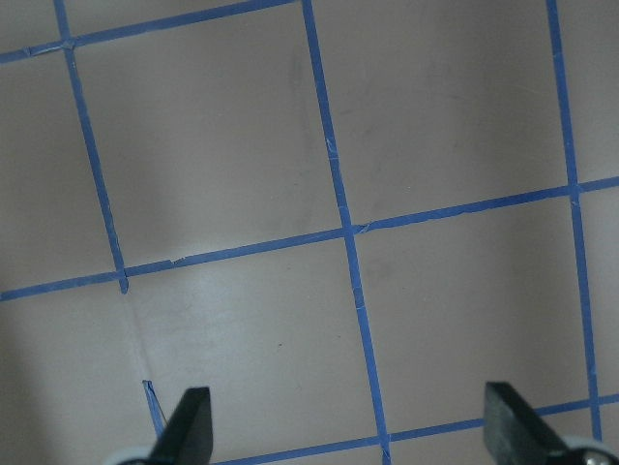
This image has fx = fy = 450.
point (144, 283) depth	49 cm
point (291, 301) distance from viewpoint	49 cm
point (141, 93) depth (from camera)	46 cm
